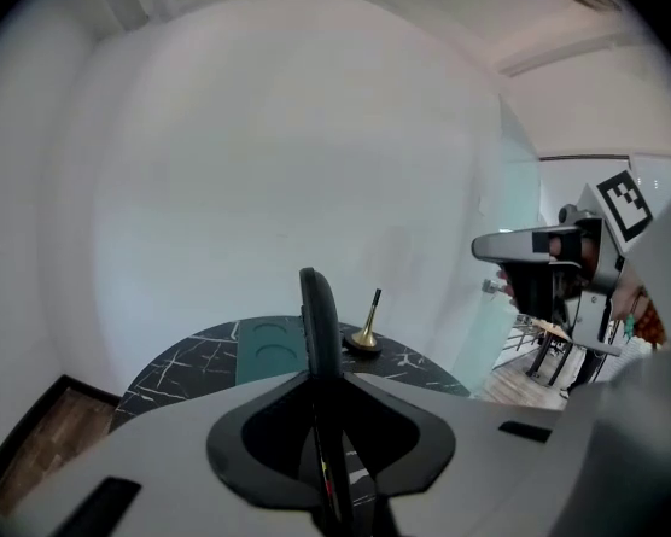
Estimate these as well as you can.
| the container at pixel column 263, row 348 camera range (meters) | 0.338 |
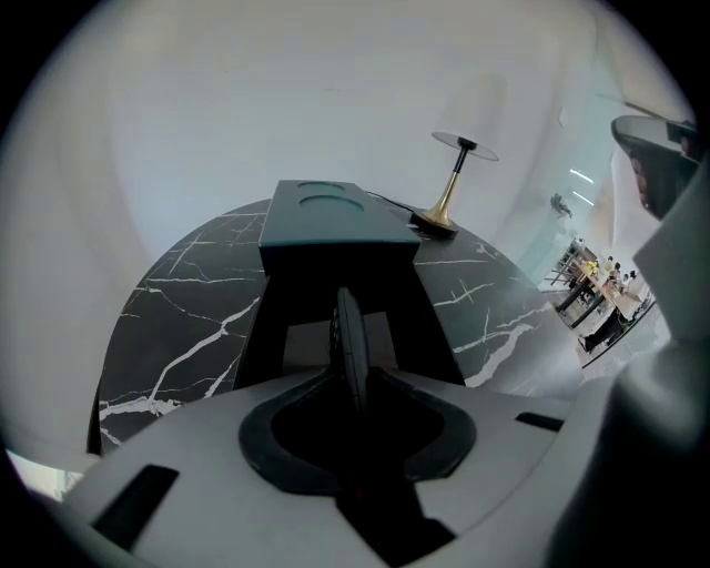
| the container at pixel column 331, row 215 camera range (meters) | 0.172 |
